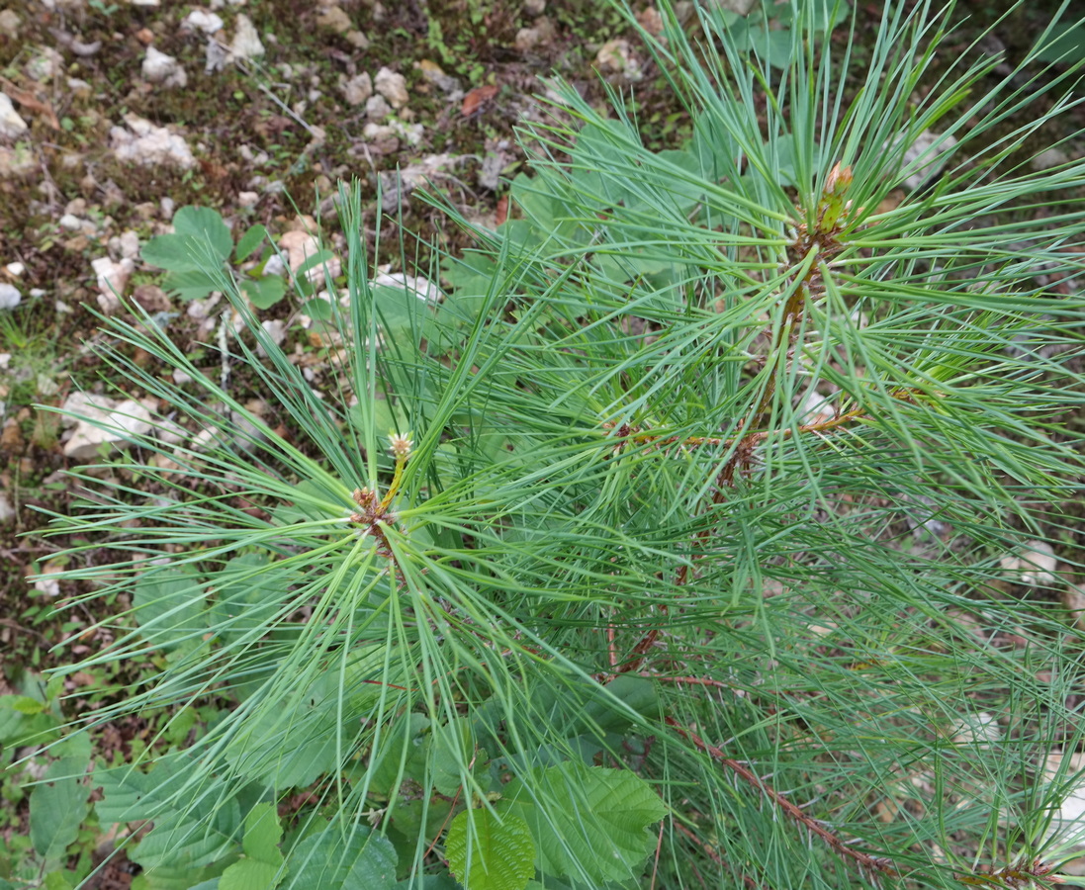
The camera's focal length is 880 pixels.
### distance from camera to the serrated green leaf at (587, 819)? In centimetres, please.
39.0

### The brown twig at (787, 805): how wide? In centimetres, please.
0.6

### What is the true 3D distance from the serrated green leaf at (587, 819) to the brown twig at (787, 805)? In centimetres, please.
12.4

